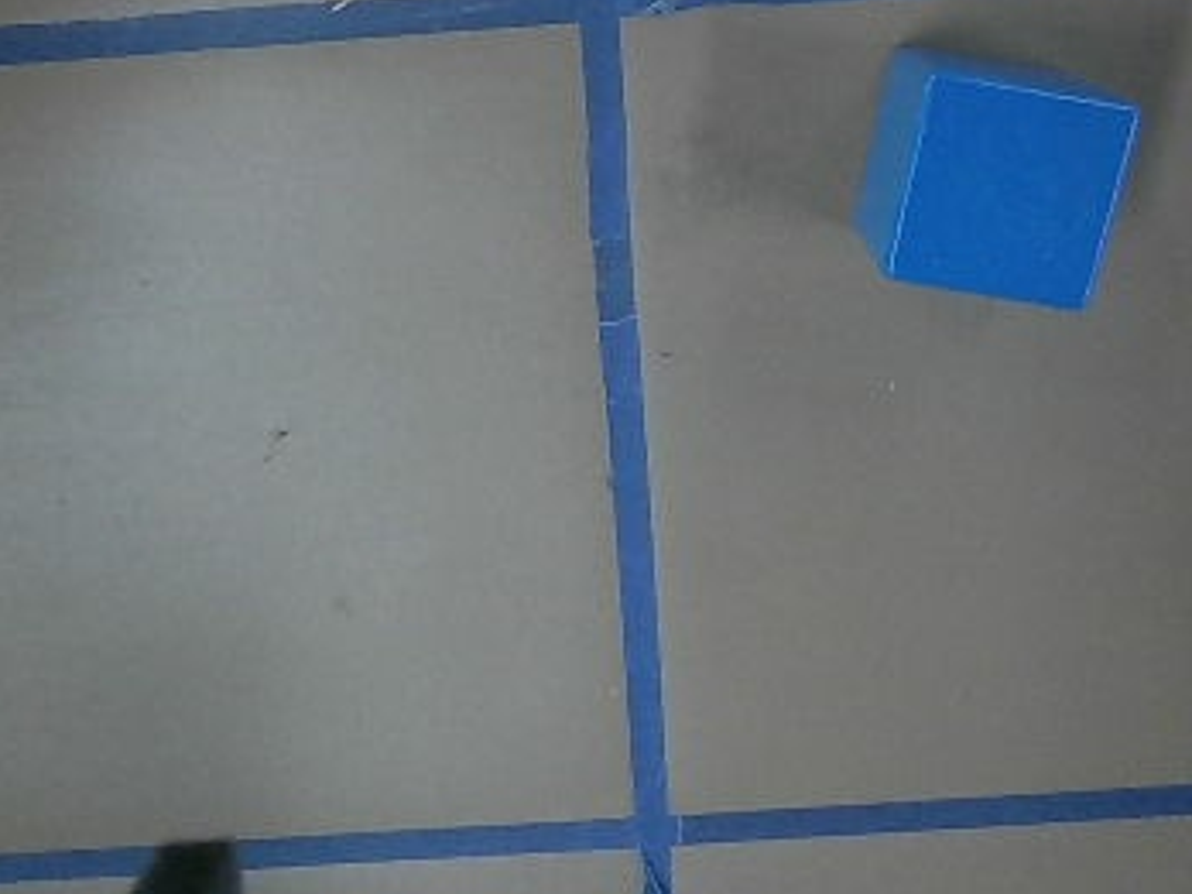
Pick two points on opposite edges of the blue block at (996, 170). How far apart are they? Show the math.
Physical span ≈ 5.0 cm
Edge pixels: (970, 288), (1019, 70)
Span in the image = √((1019 − 970)² + (288 − 70)²) = 223 px
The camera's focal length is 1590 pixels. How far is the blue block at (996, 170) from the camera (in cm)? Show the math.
Distance = focal length × physical span ÷ span in the image = 1590 × 5.0 ÷ 223 = 35.7 cm
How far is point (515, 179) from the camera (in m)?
0.410
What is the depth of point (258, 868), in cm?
46.5
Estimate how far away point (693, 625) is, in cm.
44.3
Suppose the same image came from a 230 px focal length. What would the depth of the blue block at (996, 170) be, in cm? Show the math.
Distance = focal length × physical span ÷ span in the image = 230 × 5.0 ÷ 223 = 5.2 cm
